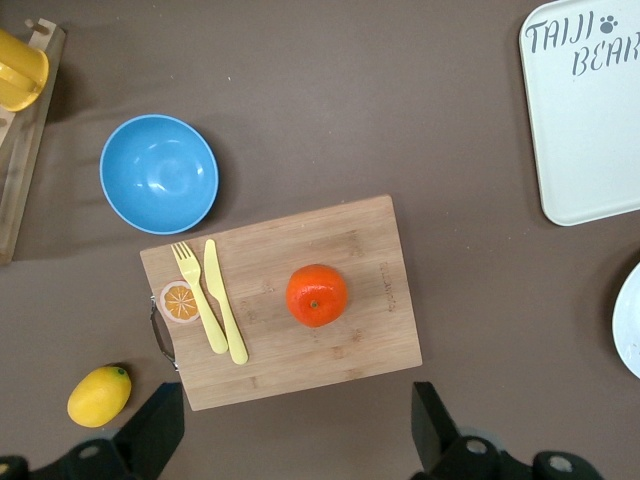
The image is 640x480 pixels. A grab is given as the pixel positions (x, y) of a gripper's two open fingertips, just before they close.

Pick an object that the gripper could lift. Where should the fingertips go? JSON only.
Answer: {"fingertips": [[280, 293], [353, 296]]}

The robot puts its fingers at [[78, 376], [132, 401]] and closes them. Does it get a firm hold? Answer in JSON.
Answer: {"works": true}

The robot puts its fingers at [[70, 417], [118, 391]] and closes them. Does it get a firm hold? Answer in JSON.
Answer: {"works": false, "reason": "finger_hits_object"}

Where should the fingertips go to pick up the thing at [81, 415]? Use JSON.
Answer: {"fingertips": [[79, 371], [129, 413]]}

